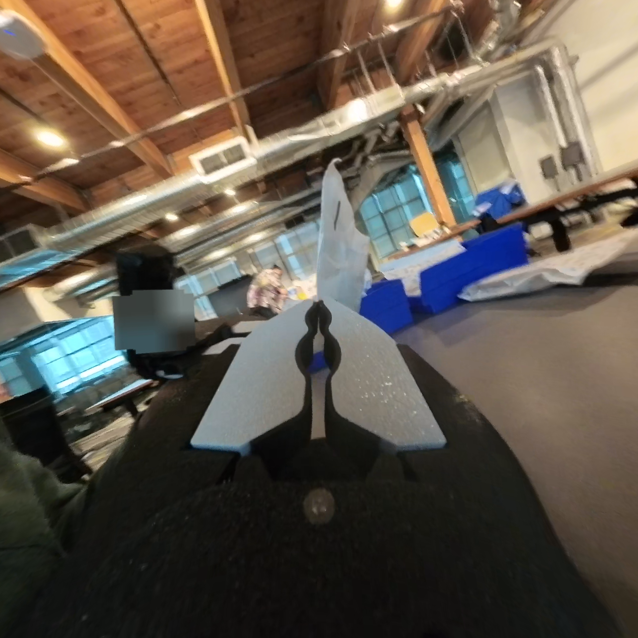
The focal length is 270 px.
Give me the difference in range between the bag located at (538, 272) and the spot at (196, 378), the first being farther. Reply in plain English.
Around 33.0 cm, I think.
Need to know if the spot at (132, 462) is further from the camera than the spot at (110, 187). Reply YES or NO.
NO
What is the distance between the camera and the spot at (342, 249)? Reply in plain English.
Close to 14.5 cm.
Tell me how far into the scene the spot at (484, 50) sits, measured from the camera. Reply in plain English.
345.0 cm, roughly.
